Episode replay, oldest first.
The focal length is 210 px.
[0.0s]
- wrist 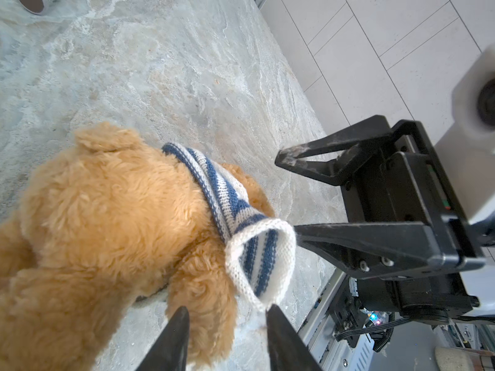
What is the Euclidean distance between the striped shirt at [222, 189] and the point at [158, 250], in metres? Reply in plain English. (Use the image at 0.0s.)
The straight-line distance between the striped shirt at [222, 189] and the point at [158, 250] is 0.055 m.
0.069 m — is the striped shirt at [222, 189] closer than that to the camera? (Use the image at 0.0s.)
No.
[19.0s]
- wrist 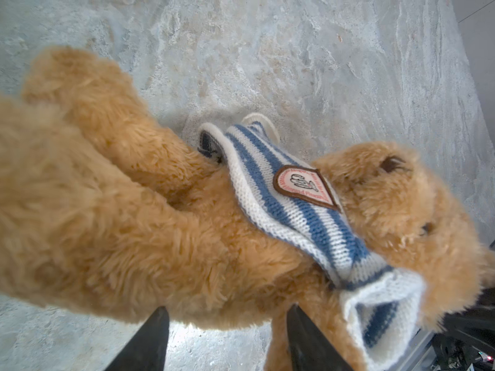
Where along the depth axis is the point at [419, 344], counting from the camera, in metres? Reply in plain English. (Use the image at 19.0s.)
The photo places the point at [419, 344] at a depth of 0.313 m.
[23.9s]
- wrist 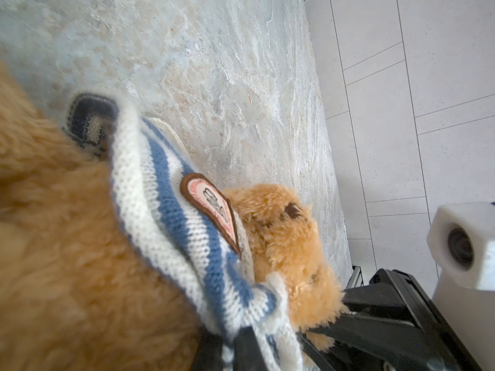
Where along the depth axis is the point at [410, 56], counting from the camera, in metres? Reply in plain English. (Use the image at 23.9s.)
The point at [410, 56] is at a depth of 0.518 m.
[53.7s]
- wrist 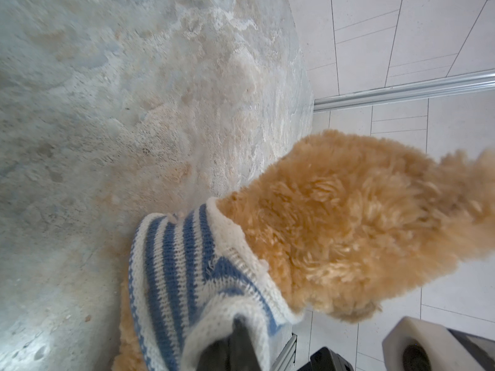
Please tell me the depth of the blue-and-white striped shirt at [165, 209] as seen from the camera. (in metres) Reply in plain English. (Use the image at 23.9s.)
The blue-and-white striped shirt at [165, 209] is at a depth of 0.070 m.
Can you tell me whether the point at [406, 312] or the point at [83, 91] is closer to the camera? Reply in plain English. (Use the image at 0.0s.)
In the depth comparison of the point at [406, 312] and the point at [83, 91], the closer one is the point at [83, 91].
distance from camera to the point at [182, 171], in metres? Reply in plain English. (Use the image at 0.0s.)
Looking through the camera, the point at [182, 171] is about 0.135 m away.
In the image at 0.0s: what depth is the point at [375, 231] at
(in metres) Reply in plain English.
The point at [375, 231] appears at a camera distance of 0.124 m.
